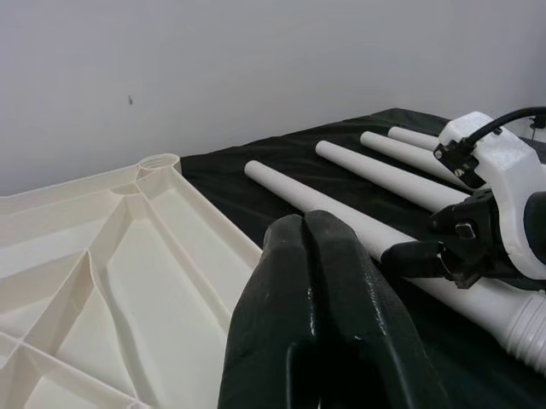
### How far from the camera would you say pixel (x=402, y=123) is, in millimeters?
around 708 millimeters

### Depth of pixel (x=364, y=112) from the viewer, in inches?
around 31 inches

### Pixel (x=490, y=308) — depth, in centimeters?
around 23 centimeters

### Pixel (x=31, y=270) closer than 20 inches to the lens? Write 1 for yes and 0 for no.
1

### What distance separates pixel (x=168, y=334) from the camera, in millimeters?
around 243 millimeters

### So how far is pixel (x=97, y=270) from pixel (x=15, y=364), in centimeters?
around 9 centimeters

